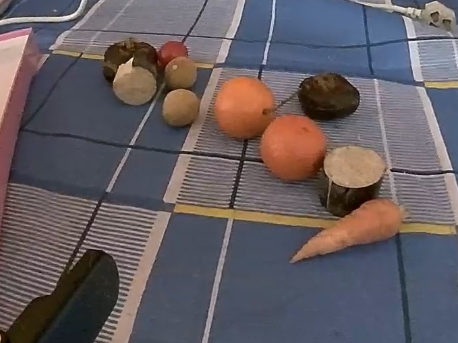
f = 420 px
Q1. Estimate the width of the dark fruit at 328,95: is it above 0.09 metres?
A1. No.

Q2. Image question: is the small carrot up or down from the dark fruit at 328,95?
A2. Down.

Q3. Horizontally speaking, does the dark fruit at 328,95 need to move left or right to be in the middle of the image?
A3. Left.

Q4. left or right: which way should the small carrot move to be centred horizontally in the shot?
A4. Left.

